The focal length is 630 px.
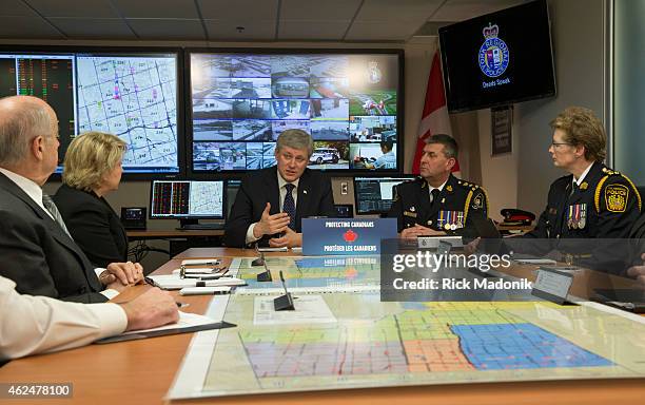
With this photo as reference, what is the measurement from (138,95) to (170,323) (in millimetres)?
4883

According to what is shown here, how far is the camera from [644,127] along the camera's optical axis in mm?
3646

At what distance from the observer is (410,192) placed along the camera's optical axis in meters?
3.67

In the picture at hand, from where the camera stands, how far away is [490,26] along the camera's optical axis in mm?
4727

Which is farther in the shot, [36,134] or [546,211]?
[546,211]

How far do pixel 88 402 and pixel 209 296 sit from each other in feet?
2.65

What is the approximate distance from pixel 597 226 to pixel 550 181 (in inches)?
73.3

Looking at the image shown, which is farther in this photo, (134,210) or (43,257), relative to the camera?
(134,210)

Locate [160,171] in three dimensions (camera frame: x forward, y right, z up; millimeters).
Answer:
(5750, -1486, 286)

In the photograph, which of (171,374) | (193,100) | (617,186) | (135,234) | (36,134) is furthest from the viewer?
(193,100)

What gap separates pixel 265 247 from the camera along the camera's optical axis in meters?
3.19

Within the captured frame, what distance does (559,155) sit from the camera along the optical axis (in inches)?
122

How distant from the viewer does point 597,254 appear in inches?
47.8

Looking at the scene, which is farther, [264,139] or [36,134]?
[264,139]

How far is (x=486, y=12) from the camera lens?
17.1 feet

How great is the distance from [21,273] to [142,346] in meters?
0.41

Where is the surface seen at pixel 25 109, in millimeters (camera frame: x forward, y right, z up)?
(1597, -757, 238)

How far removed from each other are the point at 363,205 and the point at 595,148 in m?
2.24

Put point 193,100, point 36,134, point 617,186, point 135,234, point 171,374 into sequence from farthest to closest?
point 193,100 → point 135,234 → point 617,186 → point 36,134 → point 171,374

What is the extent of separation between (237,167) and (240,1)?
157 centimetres

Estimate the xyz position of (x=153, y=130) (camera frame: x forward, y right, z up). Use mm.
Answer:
(5746, -1553, 663)

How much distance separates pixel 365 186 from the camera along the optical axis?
505 centimetres

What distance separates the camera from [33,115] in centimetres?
160
